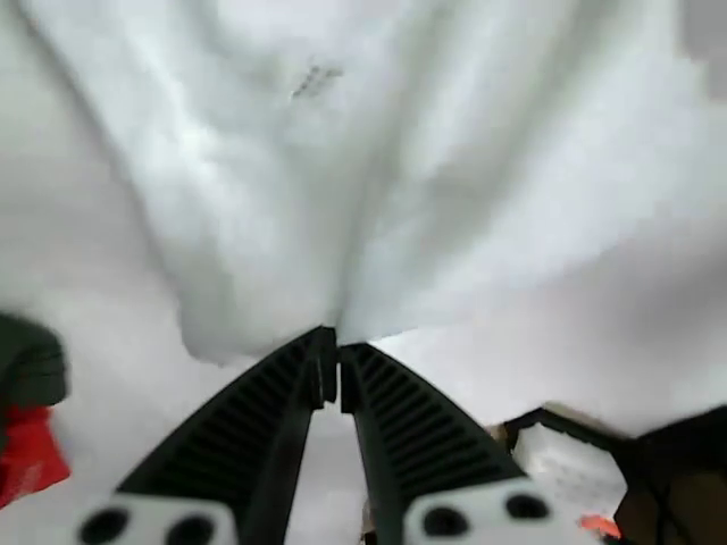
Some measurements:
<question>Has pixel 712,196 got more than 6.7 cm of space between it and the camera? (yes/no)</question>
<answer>Yes</answer>
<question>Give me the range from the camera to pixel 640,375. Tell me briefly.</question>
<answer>21.0 cm, roughly.</answer>
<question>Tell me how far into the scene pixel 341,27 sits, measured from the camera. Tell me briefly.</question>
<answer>Somewhere near 12.5 cm.</answer>
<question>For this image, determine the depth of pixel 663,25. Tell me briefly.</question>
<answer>Roughly 13.1 cm from the viewpoint.</answer>
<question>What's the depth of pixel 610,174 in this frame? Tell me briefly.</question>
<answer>Roughly 15.2 cm from the viewpoint.</answer>
